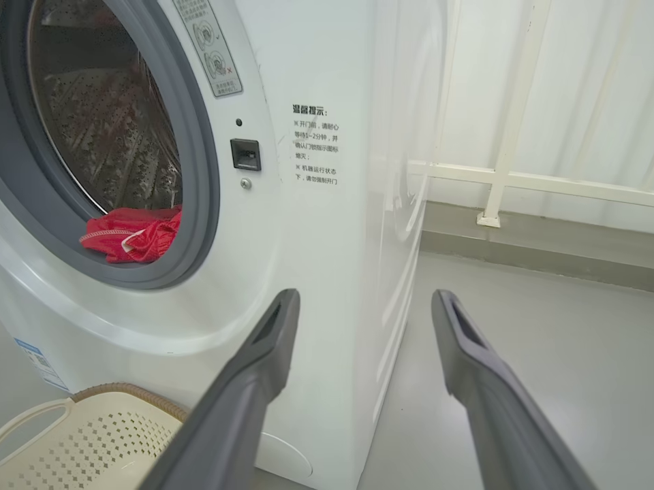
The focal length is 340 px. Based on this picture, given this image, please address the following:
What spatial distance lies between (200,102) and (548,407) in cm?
66.4

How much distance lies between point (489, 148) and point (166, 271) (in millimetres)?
849

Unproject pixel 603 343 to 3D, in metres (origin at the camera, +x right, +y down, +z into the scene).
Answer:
(0.580, 0.207, 0.643)

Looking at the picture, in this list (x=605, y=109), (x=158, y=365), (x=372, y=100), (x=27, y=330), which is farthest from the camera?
(x=605, y=109)

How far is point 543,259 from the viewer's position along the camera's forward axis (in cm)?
82.4

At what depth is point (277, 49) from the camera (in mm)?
181

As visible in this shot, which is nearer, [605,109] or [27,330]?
[27,330]

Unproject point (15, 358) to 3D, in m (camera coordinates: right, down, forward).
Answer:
(-0.616, 0.225, 0.684)

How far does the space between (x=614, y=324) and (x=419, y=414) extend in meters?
0.52

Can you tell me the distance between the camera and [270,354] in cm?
8.2

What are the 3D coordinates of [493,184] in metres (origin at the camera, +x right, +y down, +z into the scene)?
(0.449, -0.164, 0.862)

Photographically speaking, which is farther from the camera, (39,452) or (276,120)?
(39,452)

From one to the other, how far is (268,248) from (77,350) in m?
0.38

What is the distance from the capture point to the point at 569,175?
0.84 m

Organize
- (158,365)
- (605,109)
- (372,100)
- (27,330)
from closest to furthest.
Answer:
(372,100)
(158,365)
(27,330)
(605,109)

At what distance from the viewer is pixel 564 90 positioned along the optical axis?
764 millimetres

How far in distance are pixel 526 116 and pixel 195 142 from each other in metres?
0.88

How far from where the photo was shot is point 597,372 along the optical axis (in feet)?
1.92

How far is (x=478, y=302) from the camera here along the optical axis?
2.512ft

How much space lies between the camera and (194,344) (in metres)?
0.37

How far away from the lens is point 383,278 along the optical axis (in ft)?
1.00

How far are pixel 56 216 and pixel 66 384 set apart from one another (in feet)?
1.06

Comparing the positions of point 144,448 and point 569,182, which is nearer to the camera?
point 144,448
